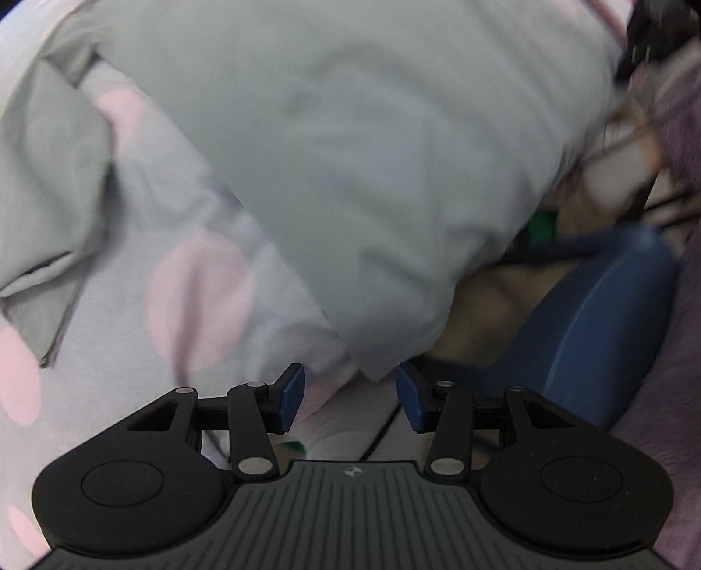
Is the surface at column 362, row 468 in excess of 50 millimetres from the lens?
yep
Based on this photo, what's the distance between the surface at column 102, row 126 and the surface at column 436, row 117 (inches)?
8.4 inches
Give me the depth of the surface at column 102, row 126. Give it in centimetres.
14.8 centimetres
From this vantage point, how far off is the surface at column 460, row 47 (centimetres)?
17.3 centimetres
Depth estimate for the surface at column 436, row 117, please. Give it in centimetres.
16.4 centimetres
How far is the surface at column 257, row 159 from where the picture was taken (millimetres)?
151 millimetres
